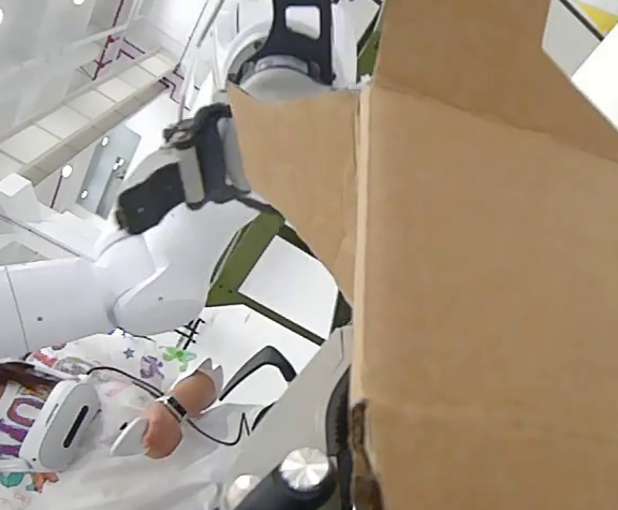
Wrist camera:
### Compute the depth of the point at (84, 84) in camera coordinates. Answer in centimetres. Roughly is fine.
704

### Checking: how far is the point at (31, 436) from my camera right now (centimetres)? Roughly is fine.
84

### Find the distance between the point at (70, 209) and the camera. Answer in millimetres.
6541

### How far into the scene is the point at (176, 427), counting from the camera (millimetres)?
917

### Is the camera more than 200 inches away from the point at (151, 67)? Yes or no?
Yes

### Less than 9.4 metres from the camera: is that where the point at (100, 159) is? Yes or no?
Yes

